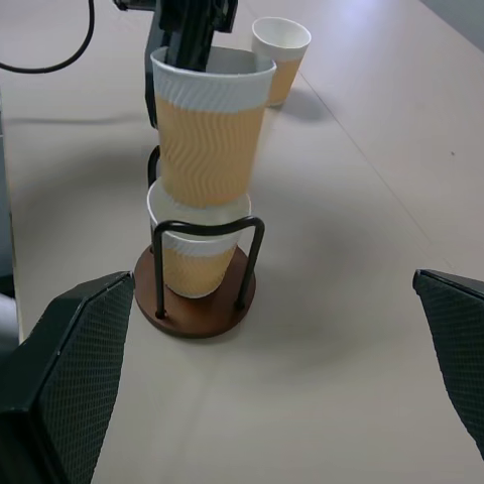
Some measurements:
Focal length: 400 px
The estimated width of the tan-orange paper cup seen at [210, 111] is 2.1 inches.
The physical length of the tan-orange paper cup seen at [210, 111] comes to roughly 3.6 inches.
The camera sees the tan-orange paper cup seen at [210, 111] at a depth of 7.5 inches.
